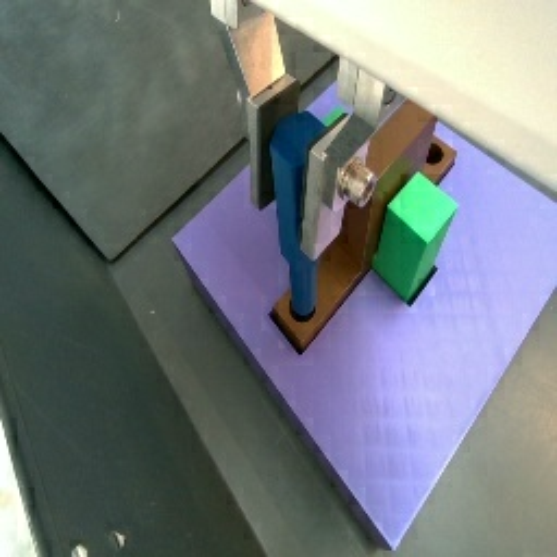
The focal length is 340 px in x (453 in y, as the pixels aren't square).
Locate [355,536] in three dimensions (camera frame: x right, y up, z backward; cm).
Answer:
(5.8, -13.3, -23.5)

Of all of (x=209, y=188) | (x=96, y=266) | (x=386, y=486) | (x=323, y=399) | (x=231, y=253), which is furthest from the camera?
(x=209, y=188)

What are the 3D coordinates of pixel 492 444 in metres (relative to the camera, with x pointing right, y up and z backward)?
(0.163, -0.091, -0.249)

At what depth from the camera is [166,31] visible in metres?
0.34

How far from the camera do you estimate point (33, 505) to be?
0.13 m

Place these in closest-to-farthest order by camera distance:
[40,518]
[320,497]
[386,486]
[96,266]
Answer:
[40,518], [386,486], [320,497], [96,266]

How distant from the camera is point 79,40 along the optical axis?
0.32 m

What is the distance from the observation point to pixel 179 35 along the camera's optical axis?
0.35 metres

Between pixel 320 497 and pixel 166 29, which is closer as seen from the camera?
pixel 320 497

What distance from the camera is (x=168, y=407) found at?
0.27 m

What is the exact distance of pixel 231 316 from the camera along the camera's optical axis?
25.3 cm

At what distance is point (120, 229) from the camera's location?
0.35m

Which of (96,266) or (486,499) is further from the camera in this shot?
(96,266)

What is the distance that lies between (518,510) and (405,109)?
0.710ft

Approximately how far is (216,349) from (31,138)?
0.22m

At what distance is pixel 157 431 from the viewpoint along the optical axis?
23.4 cm

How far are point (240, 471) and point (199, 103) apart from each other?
280mm

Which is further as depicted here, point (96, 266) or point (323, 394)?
point (96, 266)

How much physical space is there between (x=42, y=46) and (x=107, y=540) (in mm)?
320

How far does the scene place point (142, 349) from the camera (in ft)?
0.97

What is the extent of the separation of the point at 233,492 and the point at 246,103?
8.32 inches

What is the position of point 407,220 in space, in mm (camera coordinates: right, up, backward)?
(81, 27, -203)

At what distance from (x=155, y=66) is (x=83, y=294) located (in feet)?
0.62
